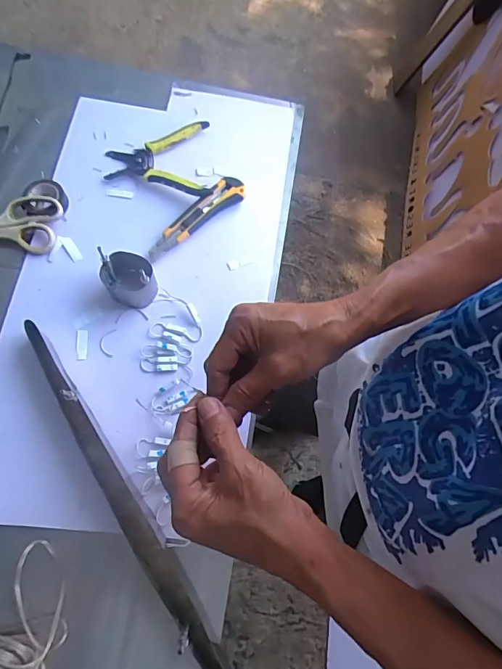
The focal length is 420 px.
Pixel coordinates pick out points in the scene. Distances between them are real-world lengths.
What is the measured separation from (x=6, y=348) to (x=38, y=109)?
16.53 inches

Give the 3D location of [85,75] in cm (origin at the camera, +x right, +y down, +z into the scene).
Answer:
(-26.5, -41.4, 67.0)

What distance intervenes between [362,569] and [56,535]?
1.168ft

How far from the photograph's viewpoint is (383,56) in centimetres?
178.9

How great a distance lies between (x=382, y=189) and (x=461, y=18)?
1.852 ft

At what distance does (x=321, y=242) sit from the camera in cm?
152.3

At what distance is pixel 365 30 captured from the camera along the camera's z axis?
1880 mm

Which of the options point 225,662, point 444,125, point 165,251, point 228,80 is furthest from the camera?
point 228,80

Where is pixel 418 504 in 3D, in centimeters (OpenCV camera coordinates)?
(11.3, 11.4, 28.1)

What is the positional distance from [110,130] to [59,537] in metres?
0.581

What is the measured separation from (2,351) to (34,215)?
0.636 feet

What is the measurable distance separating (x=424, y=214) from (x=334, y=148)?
0.477 m

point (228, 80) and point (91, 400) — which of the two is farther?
point (228, 80)

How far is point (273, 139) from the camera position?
2.277 ft

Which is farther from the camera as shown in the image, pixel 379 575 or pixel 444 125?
pixel 444 125

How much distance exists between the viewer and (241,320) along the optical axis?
0.309 meters

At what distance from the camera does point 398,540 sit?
306mm

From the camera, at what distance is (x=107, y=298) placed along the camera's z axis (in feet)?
1.831

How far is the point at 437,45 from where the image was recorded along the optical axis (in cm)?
147.3

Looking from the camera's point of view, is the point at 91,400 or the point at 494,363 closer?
the point at 494,363

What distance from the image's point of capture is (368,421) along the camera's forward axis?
34.7 centimetres

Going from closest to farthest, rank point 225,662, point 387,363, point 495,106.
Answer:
point 387,363
point 225,662
point 495,106

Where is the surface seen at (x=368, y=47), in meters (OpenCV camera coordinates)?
(0.516, -1.255, 1.831)
